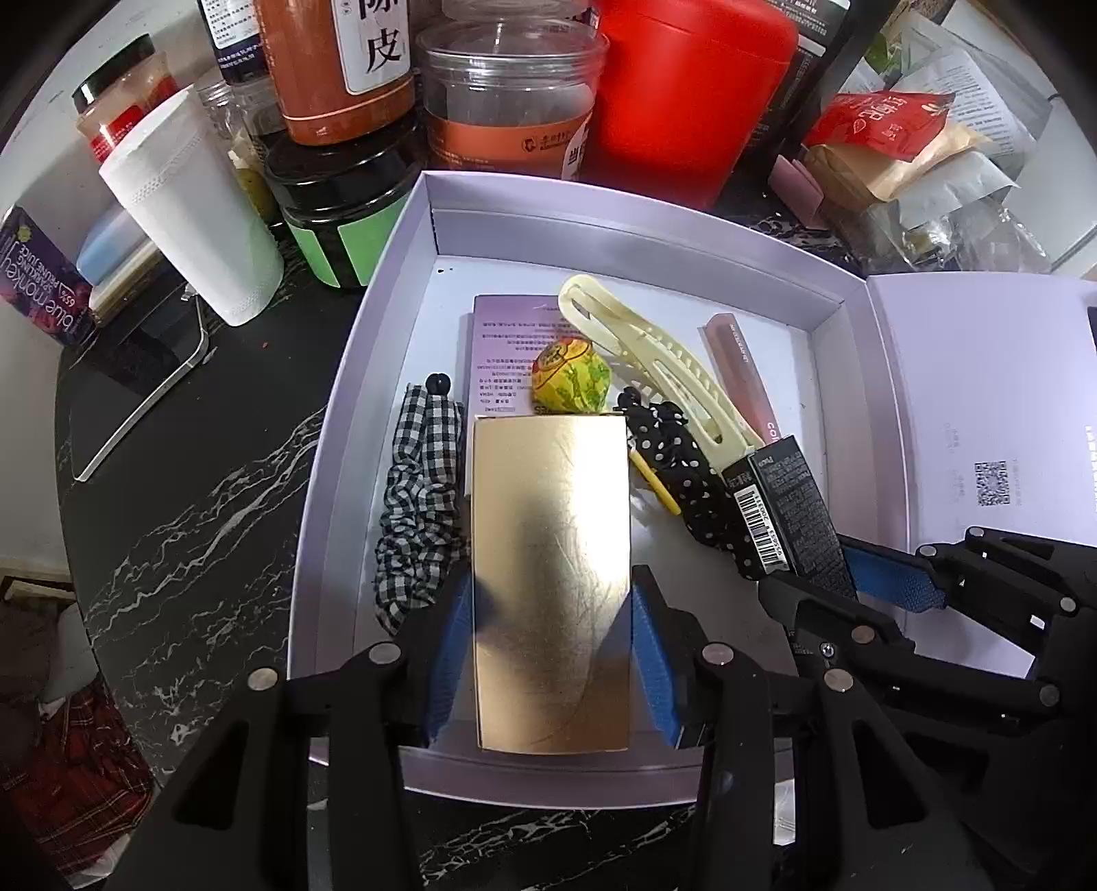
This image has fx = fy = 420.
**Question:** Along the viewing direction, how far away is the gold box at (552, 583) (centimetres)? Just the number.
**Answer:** 10.9

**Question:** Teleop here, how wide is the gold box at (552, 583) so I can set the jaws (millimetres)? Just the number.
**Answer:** 41

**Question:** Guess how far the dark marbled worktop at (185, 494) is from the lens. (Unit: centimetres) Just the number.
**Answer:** 15.3

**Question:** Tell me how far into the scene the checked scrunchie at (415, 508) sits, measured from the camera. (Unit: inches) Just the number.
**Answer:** 5.5

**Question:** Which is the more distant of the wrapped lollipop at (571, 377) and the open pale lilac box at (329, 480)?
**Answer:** wrapped lollipop

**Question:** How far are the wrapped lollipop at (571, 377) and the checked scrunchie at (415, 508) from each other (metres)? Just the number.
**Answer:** 0.069

